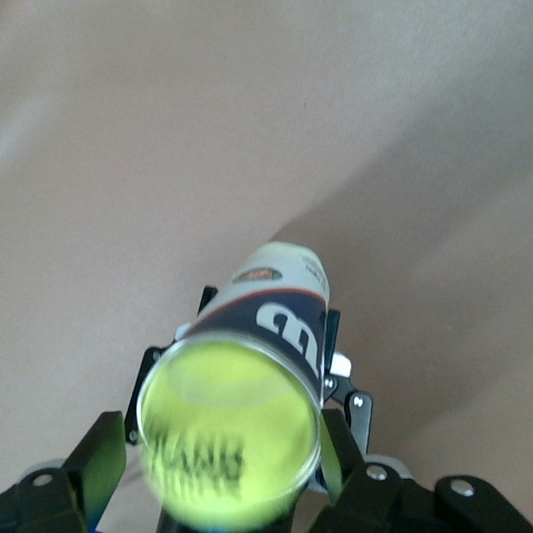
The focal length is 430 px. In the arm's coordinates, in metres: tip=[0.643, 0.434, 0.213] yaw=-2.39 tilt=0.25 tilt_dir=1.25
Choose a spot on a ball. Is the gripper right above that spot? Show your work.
Ball: at (231, 445)
Spot straight below the gripper: (222, 424)
Offset right in the picture ≈ 0.012 m
Offset up in the picture ≈ 0.014 m (measured parallel to the ground, though from here the point appears below the landing spot)
Picture right, in the arm's axes = (cos(yaw), sin(yaw)) = (cos(-2.39), sin(-2.39)) = (-0.731, -0.683)
Picture up, in the arm's axes = (-sin(yaw), cos(yaw)) = (0.683, -0.731)
Move = offset right × picture right + offset up × picture up = 0.012 × (-0.731, -0.683) + 0.014 × (0.683, -0.731) = (0.001, -0.018) m
Goal = tip + move = (0.643, 0.434) + (0.001, -0.018) = (0.644, 0.416) m
Length of the move = √(0.001² + (-0.018)²) = 0.018 m
Lined up (within 0.02 m)? 0.018 < 0.02, so yes
